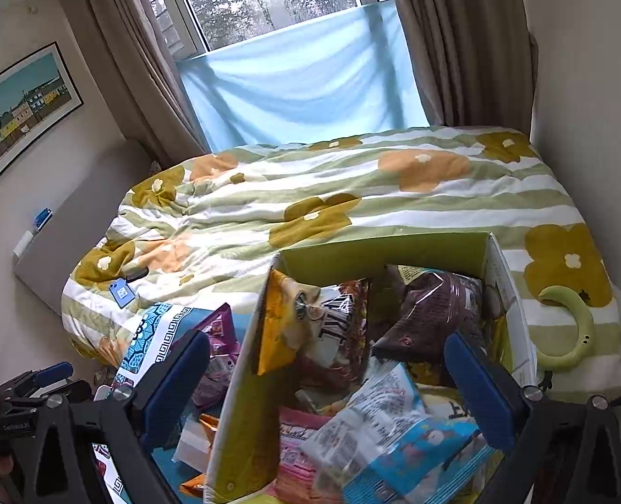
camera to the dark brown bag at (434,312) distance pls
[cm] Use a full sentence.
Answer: Looking through the camera, the dark brown bag at (434,312) is about 22.0 centimetres away.
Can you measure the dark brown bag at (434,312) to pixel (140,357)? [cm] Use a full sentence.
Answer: The segment joining the dark brown bag at (434,312) and pixel (140,357) has a length of 51.1 centimetres.
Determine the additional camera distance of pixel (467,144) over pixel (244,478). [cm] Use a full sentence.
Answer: The difference in camera distance, pixel (467,144) minus pixel (244,478), is 69.1 centimetres.
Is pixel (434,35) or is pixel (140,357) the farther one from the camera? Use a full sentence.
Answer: From the camera's viewpoint, the farther of pixel (434,35) and pixel (140,357) is pixel (434,35).
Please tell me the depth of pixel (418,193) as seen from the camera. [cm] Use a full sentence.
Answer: As far as I can tell, pixel (418,193) is 75.2 centimetres from the camera.
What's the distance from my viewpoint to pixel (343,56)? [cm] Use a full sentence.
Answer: From the viewpoint of this photo, pixel (343,56) is 107.1 centimetres away.
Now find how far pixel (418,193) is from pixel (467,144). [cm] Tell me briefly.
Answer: The distance separating pixel (467,144) and pixel (418,193) is roughly 37.3 centimetres.
